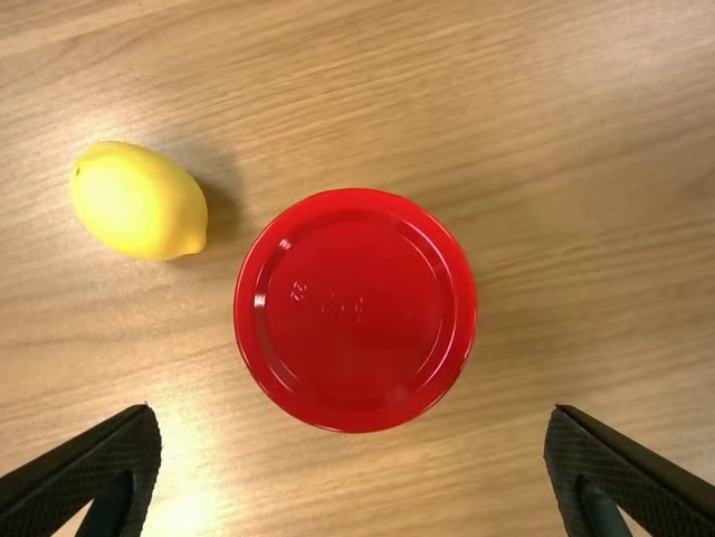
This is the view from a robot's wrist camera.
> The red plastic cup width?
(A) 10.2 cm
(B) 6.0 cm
(B)
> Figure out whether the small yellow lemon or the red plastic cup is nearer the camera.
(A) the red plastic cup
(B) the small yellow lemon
(A)
